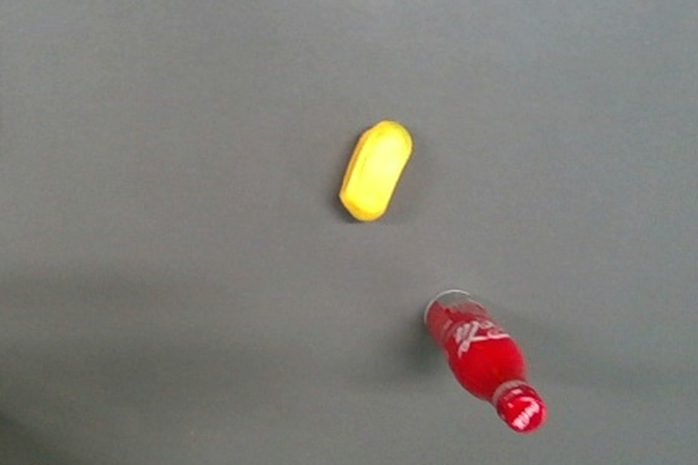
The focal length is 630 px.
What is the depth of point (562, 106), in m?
0.524
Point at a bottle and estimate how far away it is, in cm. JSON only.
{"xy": [486, 363], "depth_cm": 44.3}
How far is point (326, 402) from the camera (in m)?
0.595
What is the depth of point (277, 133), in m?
0.530
